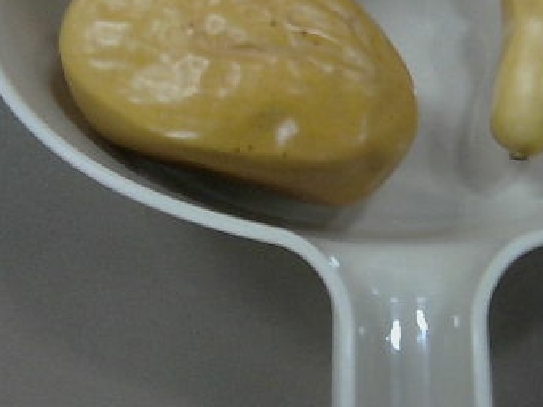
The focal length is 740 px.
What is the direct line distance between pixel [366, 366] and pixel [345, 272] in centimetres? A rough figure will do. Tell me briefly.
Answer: 2 cm
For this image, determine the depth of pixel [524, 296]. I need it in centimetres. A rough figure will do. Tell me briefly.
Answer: Roughly 21 cm from the viewpoint.
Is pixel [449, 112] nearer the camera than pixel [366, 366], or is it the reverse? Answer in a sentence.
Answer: Pixel [366, 366] is the nearer one.
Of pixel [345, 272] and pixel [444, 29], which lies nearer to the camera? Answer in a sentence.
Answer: Pretty sure it's pixel [345, 272].
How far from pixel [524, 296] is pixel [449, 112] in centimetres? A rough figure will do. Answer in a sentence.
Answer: It comes to 6 cm.
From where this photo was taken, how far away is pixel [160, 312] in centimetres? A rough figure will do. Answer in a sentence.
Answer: I'd say 22 cm.
